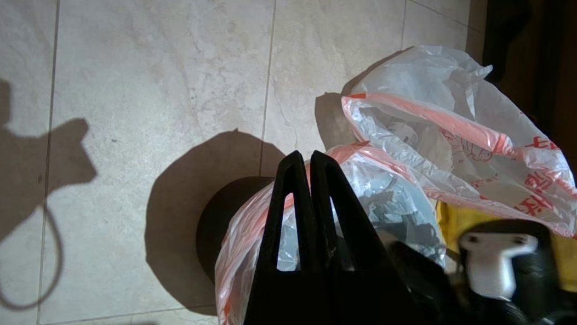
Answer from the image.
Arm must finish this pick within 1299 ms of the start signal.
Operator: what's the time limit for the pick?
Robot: 1299 ms
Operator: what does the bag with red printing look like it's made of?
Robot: It looks like thin, translucent plastic.
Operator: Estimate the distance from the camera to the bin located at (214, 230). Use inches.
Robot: 19.5 in from the camera.
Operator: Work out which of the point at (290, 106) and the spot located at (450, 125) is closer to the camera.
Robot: The spot located at (450, 125).
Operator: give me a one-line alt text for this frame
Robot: Black gripper fingers point down over plastic bags with red trim on a pale tiled floor.
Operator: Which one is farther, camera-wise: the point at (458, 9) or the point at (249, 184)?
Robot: The point at (458, 9) is further.
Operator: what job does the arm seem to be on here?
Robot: handling a bin liner
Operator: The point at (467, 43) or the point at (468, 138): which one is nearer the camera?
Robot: That's the point at (468, 138).
